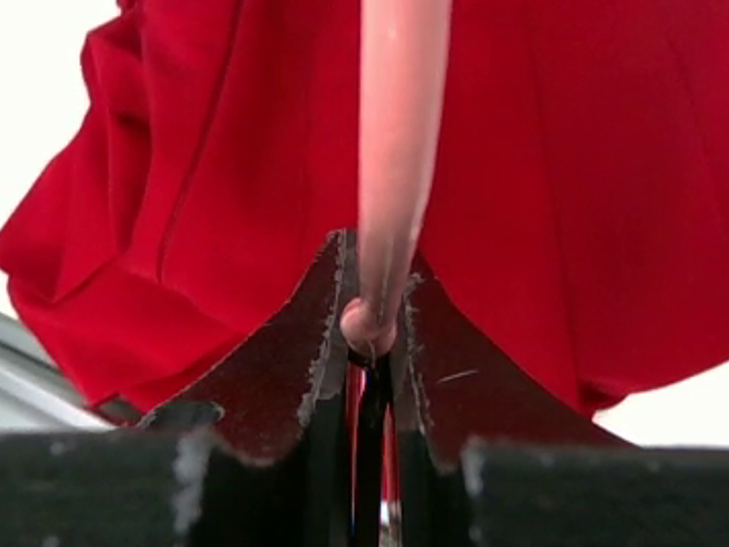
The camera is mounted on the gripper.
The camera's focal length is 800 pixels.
- Between point <431, 367> and point <672, 283>, what's closest to the camera?
= point <431, 367>
- Let me know the depth of point <660, 332>. Give it in inches.
= 10.2
- What's the distance from my viewpoint to point <680, 228>? Give it in inches.
= 10.1
- Could you estimate how far point <689, 386> is from the camera? Give it in inches.
= 11.2
- Let me know the depth of point <725, 248>. Give it in inches.
= 10.0
- What's the depth to point <29, 148>? Give it in inches.
= 17.2
- I'd like to know the distance between point <29, 148> and point <431, 367>. Give it in inches.
= 15.9
